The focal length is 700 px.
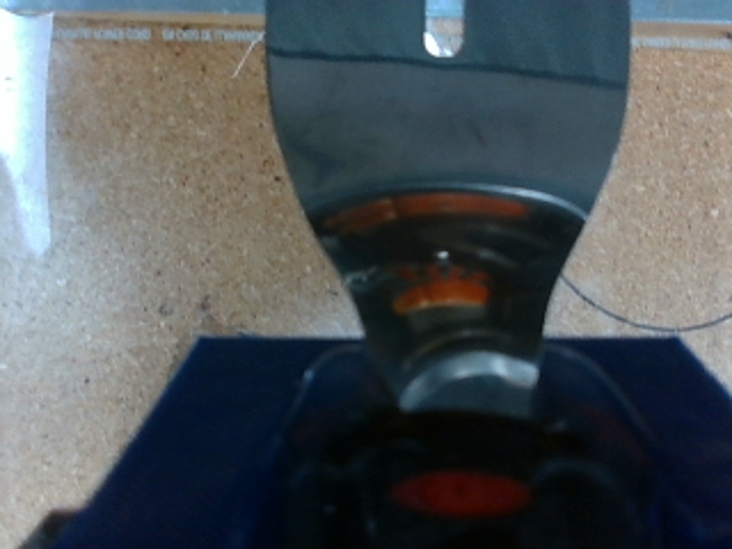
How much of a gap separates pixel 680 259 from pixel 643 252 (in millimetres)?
15

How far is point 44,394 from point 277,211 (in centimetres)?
9.8

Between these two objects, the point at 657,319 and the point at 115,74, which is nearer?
the point at 115,74

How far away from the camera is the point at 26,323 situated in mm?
231

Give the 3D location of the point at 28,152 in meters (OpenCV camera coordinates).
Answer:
(-0.114, -0.039, 0.229)

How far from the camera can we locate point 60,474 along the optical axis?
23.5 cm

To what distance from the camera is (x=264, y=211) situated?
241 millimetres

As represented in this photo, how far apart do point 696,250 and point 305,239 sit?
147mm

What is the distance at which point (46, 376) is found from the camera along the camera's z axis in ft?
0.765

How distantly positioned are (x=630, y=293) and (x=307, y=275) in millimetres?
121

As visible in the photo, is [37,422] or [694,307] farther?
[694,307]

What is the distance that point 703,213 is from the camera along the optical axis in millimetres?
266

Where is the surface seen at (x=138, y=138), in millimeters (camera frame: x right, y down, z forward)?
(-80, -45, 234)

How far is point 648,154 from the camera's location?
0.262 metres

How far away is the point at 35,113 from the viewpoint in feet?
0.751

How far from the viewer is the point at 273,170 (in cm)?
24.1

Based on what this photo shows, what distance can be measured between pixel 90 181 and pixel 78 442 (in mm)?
87

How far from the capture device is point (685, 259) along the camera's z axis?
26.5 centimetres

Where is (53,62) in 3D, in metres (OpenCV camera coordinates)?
(-0.105, -0.068, 0.229)

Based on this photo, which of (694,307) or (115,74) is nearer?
(115,74)
